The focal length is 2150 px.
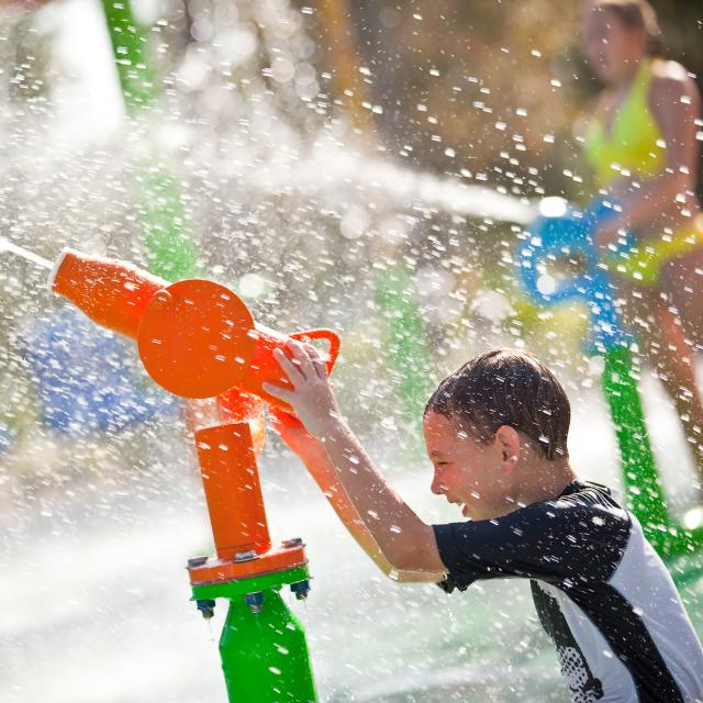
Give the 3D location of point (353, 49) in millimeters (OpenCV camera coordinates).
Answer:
(16, -3017, 21469)

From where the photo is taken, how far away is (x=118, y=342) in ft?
50.4

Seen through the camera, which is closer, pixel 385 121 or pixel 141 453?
pixel 141 453

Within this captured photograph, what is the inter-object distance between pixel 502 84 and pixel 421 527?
59.9ft

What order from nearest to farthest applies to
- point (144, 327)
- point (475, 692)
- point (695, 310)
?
point (144, 327) < point (475, 692) < point (695, 310)

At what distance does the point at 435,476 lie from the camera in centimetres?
314

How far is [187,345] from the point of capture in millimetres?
2729

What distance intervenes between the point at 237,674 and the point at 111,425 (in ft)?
52.3

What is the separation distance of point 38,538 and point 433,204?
35.6ft

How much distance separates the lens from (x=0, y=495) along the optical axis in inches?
591

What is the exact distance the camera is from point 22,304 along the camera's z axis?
13.9 m

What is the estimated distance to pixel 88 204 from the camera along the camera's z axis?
14.6 meters

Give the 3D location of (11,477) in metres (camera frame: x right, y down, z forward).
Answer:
(-2.69, 1.00, 16.98)

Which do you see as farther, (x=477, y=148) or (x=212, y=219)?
(x=477, y=148)

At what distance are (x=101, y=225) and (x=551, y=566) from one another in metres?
12.5

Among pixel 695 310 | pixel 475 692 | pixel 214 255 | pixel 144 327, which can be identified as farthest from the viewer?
pixel 214 255

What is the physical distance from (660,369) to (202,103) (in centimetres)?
1140

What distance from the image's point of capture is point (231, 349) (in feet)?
9.01

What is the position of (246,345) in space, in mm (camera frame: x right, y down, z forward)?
(-135, -8, 2760)

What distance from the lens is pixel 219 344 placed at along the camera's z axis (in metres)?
2.74

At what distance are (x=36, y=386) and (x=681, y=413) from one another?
11286 mm

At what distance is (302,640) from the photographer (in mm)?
2695

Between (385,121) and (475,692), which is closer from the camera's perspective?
(475,692)
